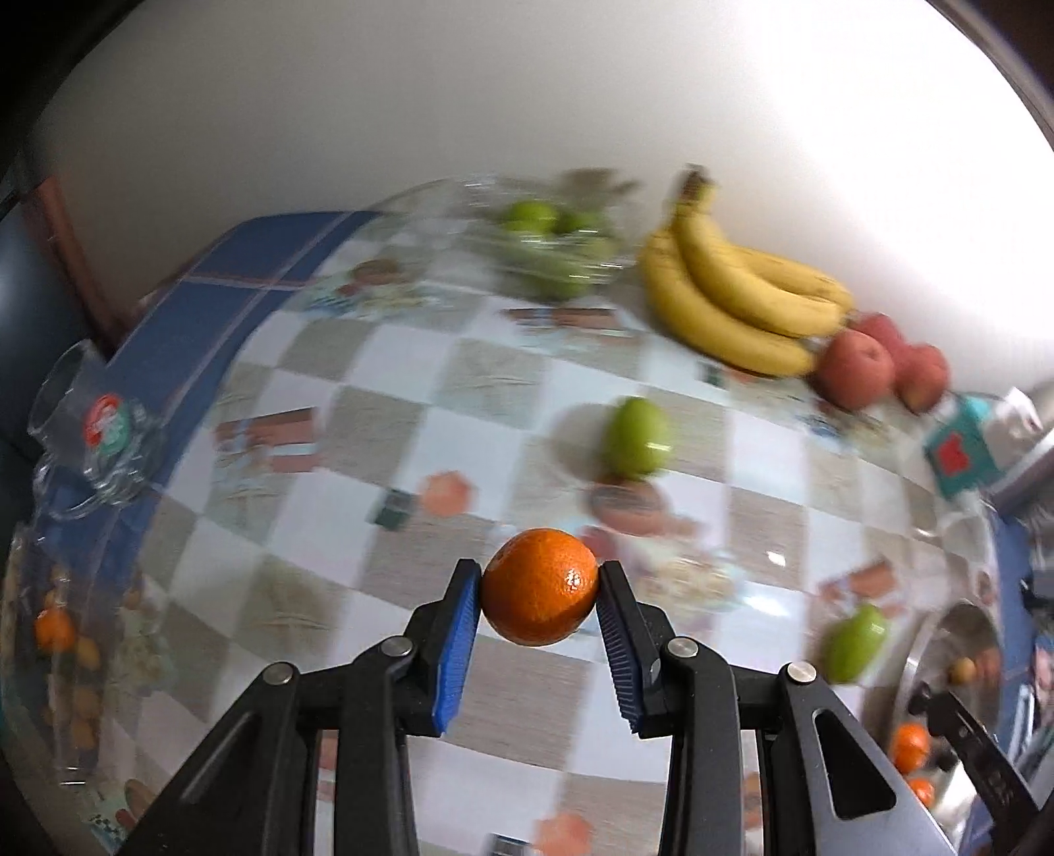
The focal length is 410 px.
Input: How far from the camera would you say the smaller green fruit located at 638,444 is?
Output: 21.7 centimeters
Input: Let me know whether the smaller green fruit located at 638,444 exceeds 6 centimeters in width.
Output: No
